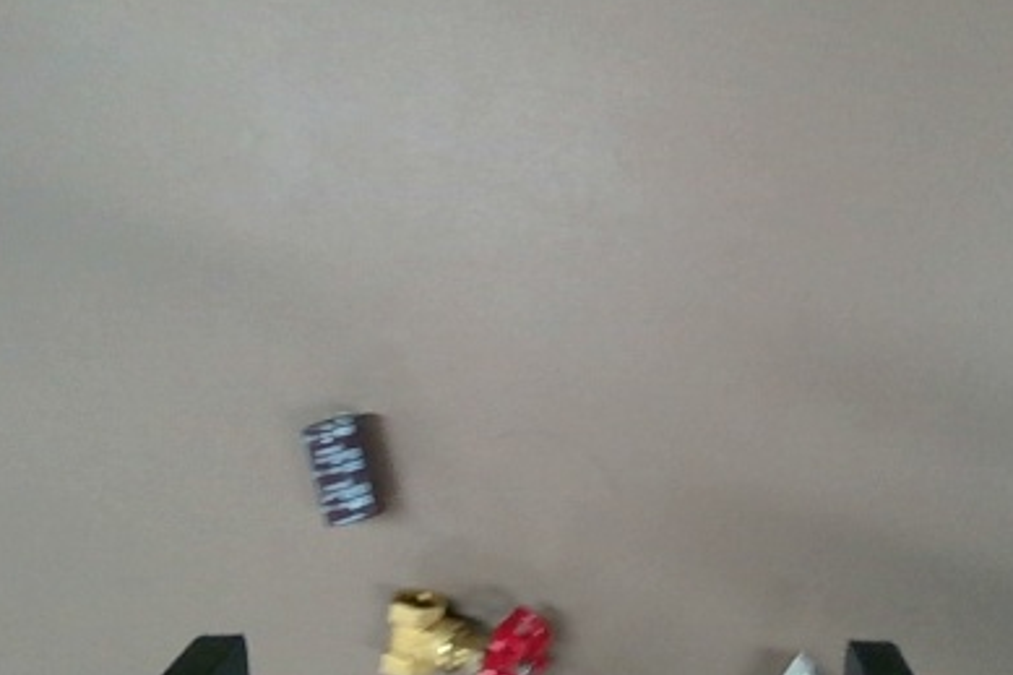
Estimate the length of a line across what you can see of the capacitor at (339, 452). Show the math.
True size ≈ 4.8 cm
Edges: (335, 415), (349, 521)
Size in pixels = sqrt((349 - 335)^2 + (521 - 415)^2) = 107 px
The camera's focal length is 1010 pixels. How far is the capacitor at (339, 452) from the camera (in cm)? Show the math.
Distance from the camera = focal length * true size / size in pixels = 1010 * 4.8 / 107 = 45.3 cm
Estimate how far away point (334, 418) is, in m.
0.457
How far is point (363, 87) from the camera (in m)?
0.466
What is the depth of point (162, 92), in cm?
47.6
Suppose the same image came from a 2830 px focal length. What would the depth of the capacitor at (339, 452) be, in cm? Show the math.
Distance from the camera = focal length * true size / size in pixels = 2830 * 4.8 / 107 = 127.0 cm
